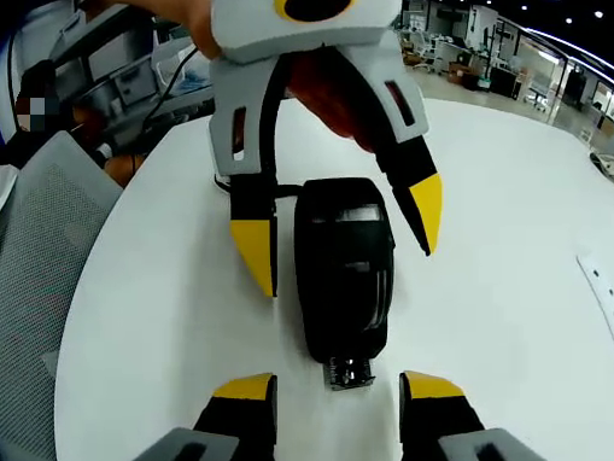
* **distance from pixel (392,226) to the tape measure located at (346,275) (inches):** 5
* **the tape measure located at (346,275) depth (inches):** 4
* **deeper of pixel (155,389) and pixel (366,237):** pixel (155,389)
